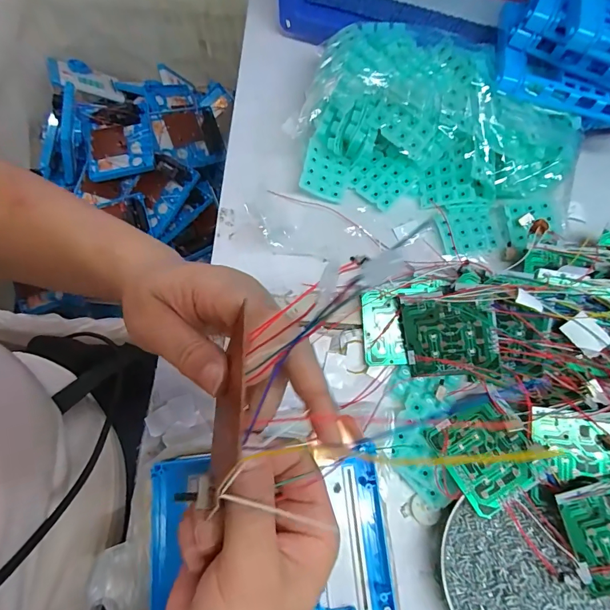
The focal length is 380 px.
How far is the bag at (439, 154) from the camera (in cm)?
37.3
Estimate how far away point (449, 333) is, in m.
0.321
